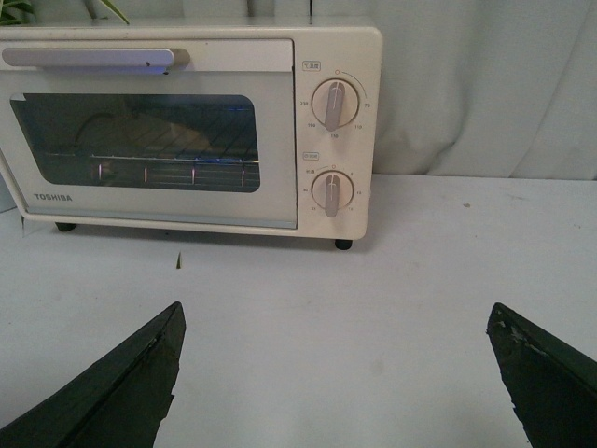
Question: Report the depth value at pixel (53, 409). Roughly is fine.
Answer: The depth of pixel (53, 409) is 6 centimeters.

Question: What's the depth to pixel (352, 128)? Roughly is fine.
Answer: From where the picture was taken, pixel (352, 128) is about 29 centimeters away.

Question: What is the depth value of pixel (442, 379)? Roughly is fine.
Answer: From the viewpoint of this photo, pixel (442, 379) is 25 centimeters away.

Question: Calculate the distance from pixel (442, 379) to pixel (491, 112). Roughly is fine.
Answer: A string stretched from pixel (442, 379) to pixel (491, 112) would measure 36 centimeters.

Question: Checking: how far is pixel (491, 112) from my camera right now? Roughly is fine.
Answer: From the viewpoint of this photo, pixel (491, 112) is 46 centimeters away.

